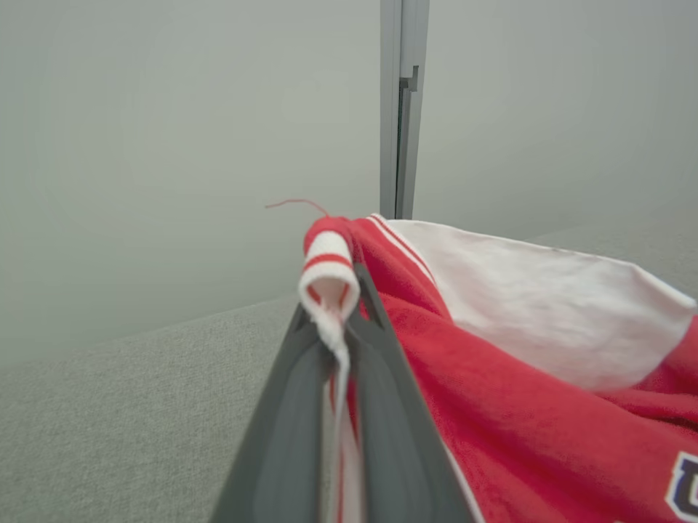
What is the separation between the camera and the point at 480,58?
494mm

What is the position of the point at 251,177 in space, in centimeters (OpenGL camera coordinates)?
(-13.8, 11.9, -50.2)

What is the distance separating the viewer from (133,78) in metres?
0.401

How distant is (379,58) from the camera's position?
460 millimetres

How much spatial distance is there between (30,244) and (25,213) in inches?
1.90

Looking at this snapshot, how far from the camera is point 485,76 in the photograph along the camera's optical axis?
50.9 cm

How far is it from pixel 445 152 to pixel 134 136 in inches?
17.37

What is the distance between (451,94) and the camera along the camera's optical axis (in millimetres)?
513

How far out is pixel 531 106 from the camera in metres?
0.554

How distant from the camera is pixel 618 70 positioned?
1.819ft

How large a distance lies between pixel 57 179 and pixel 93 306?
8.32 inches

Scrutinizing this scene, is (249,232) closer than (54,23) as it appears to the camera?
No

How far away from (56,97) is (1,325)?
37.4cm

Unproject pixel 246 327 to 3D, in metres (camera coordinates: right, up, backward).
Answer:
(-0.086, -0.056, -0.299)

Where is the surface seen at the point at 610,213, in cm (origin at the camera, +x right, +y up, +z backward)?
(54.9, 10.0, -73.5)

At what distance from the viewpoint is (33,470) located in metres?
0.200

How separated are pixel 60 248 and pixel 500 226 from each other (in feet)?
2.371

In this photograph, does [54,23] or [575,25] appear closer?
[54,23]

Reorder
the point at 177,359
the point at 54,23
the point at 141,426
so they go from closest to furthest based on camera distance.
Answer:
the point at 141,426 < the point at 177,359 < the point at 54,23

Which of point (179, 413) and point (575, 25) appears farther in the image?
point (575, 25)

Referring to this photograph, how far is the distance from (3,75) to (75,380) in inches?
14.16

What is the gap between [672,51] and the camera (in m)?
0.558

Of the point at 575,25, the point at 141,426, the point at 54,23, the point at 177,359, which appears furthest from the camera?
the point at 575,25
